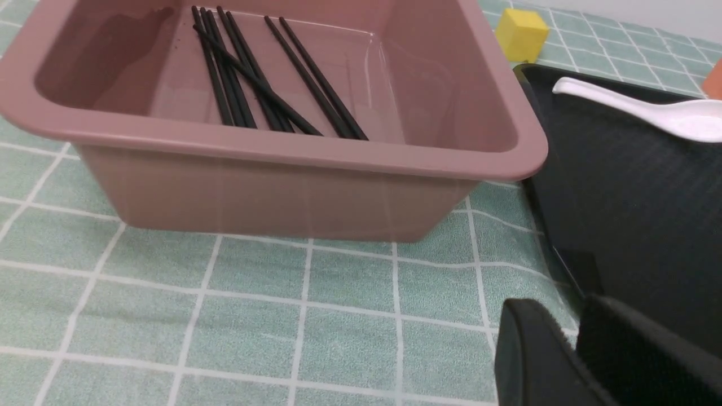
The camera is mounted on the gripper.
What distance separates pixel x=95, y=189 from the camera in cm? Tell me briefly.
Roughly 26.3 centimetres.
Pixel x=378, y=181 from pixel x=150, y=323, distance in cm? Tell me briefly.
approx 11.6 centimetres
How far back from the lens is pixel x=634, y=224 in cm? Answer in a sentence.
It's about 34.0 centimetres away.
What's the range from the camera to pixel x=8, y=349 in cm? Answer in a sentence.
Pixel x=8, y=349 sits about 19.9 centimetres away.
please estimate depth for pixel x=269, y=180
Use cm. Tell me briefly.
22.0 centimetres from the camera.
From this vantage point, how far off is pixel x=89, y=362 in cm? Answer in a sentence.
I'd estimate 20.3 centimetres.
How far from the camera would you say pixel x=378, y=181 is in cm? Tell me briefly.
22.5 centimetres.
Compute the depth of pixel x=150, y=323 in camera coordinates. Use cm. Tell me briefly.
22.0 centimetres, roughly.
